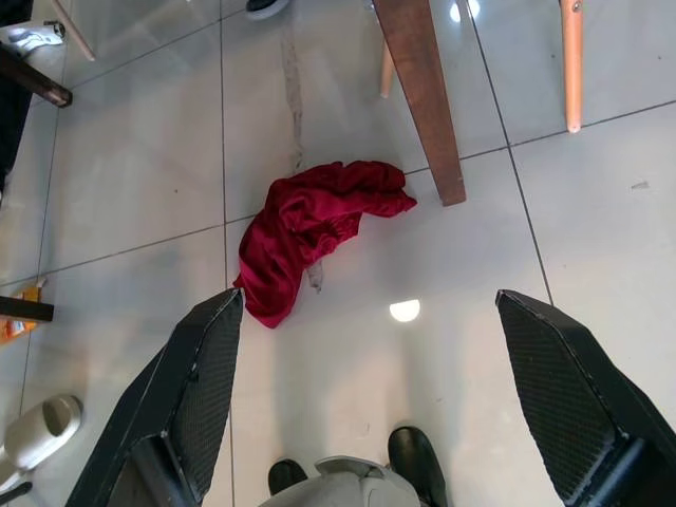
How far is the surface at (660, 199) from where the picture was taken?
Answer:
roughly 25.2 inches
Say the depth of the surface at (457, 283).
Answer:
roughly 27.8 inches
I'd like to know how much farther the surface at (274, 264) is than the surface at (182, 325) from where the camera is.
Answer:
roughly 28.2 inches
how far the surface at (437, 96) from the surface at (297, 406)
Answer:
roughly 22.2 inches
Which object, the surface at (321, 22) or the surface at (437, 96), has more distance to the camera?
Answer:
the surface at (321, 22)
